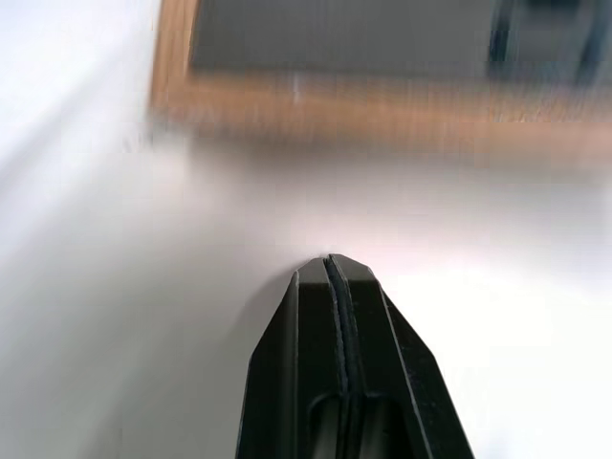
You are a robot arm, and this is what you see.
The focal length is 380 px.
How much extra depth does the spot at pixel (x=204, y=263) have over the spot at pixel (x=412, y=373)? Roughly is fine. roughly 4 centimetres
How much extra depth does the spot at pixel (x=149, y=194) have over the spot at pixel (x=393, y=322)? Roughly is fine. roughly 4 centimetres
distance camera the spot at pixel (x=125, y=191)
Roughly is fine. roughly 11 centimetres
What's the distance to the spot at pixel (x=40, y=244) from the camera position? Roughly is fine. roughly 11 centimetres
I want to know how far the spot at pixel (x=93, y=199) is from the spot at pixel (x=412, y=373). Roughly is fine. roughly 10 centimetres
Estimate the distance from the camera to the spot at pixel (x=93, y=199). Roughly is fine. roughly 11 centimetres
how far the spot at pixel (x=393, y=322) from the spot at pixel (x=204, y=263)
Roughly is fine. roughly 6 centimetres
